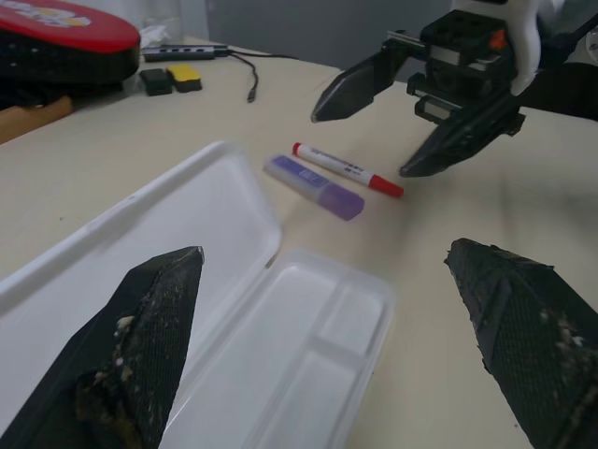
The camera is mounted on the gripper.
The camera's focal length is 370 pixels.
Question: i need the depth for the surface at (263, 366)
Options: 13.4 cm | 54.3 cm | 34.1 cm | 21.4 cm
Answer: 21.4 cm

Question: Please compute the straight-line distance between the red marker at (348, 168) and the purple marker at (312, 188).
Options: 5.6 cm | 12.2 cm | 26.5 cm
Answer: 5.6 cm

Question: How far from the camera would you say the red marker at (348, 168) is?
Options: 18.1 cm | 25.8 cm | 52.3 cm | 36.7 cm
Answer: 36.7 cm

